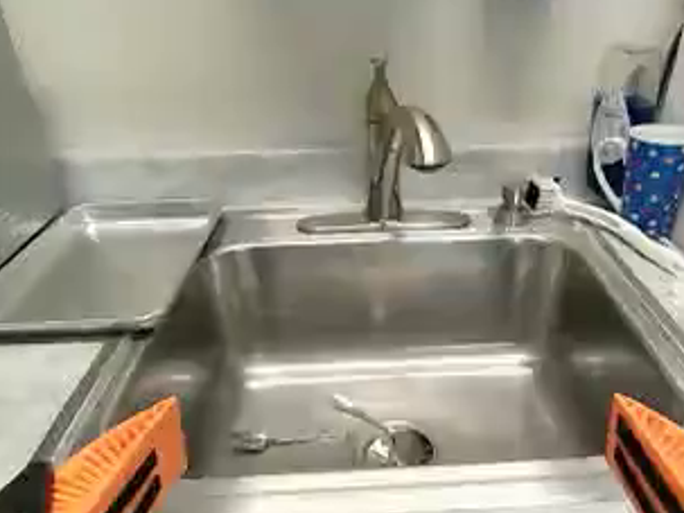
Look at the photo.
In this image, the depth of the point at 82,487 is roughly 135 millimeters.
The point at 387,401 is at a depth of 785 millimeters.
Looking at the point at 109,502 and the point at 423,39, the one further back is the point at 423,39.
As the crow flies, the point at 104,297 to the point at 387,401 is 403 millimeters.
